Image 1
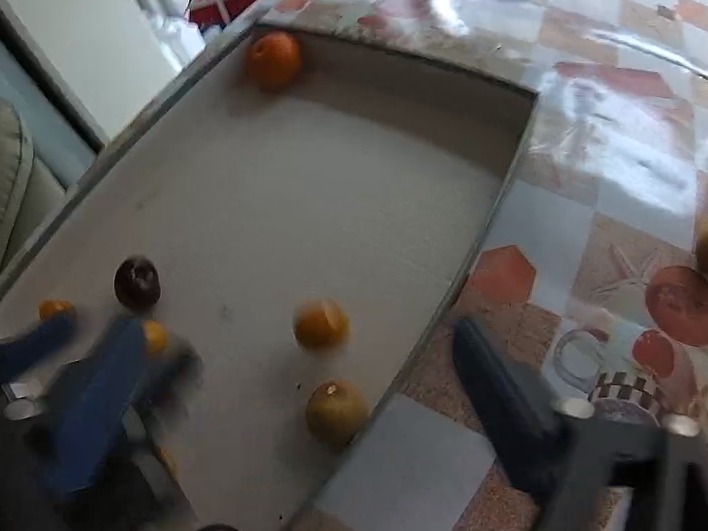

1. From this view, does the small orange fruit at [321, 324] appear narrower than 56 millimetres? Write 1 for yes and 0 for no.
1
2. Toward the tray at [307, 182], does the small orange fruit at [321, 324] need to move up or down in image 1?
up
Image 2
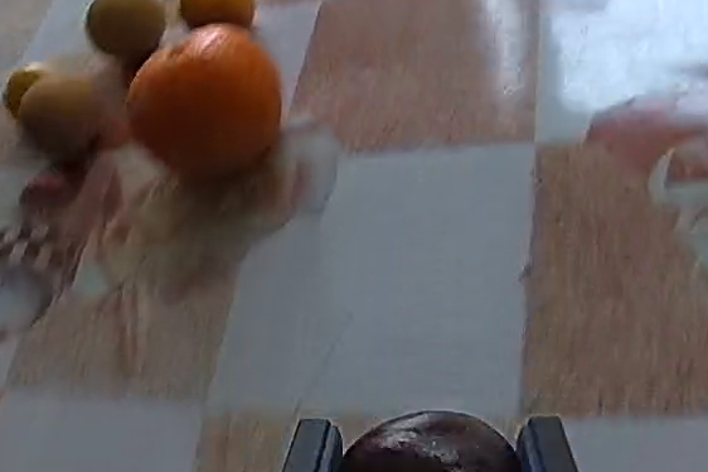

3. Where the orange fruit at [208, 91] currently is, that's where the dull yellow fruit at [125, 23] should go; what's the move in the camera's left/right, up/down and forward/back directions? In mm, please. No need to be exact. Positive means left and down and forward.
(-42, +33, -48)
